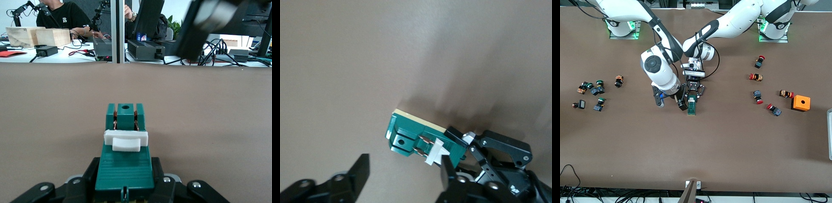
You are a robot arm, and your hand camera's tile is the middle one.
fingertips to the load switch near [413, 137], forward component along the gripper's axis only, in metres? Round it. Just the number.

0.06

